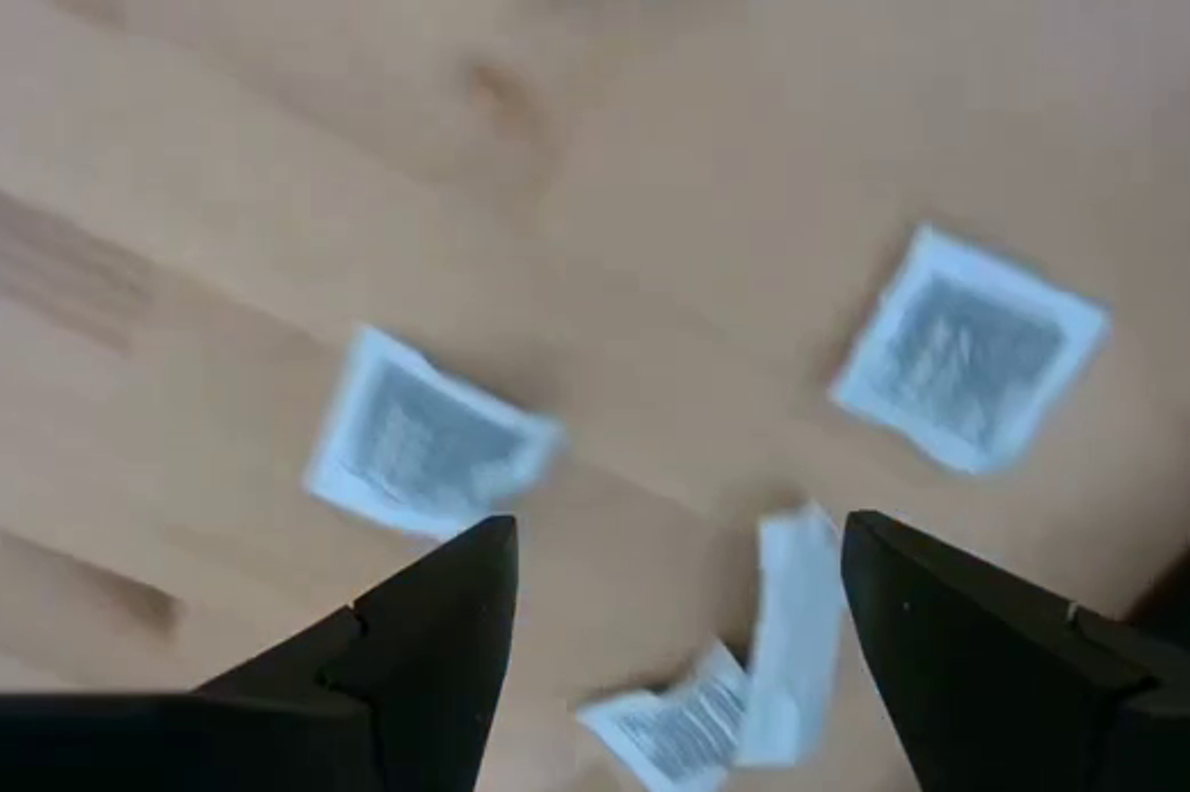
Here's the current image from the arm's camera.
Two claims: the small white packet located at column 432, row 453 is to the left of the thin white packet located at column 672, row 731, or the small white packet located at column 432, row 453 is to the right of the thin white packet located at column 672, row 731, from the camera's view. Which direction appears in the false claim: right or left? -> right
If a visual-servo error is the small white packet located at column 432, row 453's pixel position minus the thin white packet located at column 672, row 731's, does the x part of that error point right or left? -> left
